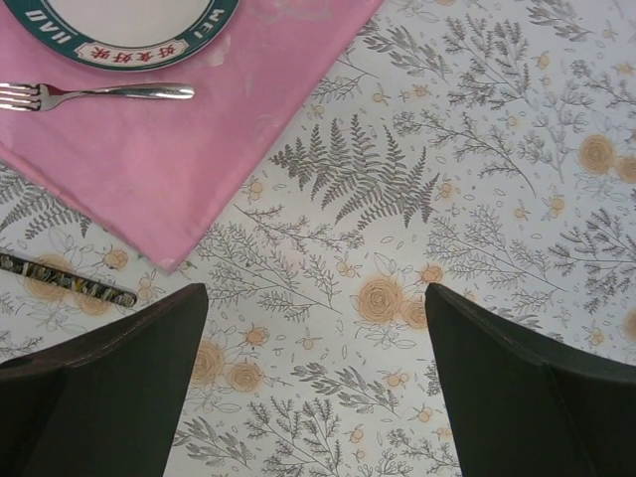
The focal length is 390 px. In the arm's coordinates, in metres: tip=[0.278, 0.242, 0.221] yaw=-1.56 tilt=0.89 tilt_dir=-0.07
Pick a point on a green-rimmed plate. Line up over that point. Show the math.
Green-rimmed plate: pixel (122, 35)
Spot straight below the gripper: (293, 266)
Offset right in the picture: about -0.145 m
Offset up in the picture: about 0.194 m
Picture right, in the arm's axes = (cos(yaw), sin(yaw)) = (cos(-1.56), sin(-1.56)) = (0.011, -1.000)
Picture up, in the arm's axes = (-sin(yaw), cos(yaw)) = (1.000, 0.011)
Move = offset right * picture right + offset up * picture up = -0.145 * (0.011, -1.000) + 0.194 * (1.000, 0.011) = (0.192, 0.147) m
New position = tip + move = (0.278, 0.242) + (0.192, 0.147) = (0.470, 0.389) m
Length of the move = sqrt(0.192^2 + 0.147^2) = 0.242 m
Lined up to begin with (within 0.02 m)? 0.242 >= 0.02, so no
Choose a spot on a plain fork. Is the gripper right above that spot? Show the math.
Plain fork: pixel (18, 96)
Spot straight below the gripper: (293, 266)
Offset right in the picture: about -0.228 m
Offset up in the picture: about 0.140 m
Picture right, in the arm's axes = (cos(yaw), sin(yaw)) = (cos(-1.56), sin(-1.56)) = (0.011, -1.000)
Picture up, in the arm's axes = (-sin(yaw), cos(yaw)) = (1.000, 0.011)
Move = offset right * picture right + offset up * picture up = -0.228 * (0.011, -1.000) + 0.140 * (1.000, 0.011) = (0.137, 0.230) m
New position = tip + move = (0.278, 0.242) + (0.137, 0.230) = (0.415, 0.472) m
Length of the move = sqrt(0.137^2 + 0.230^2) = 0.268 m
Lined up (within 0.02 m)? 0.268 >= 0.02, so no
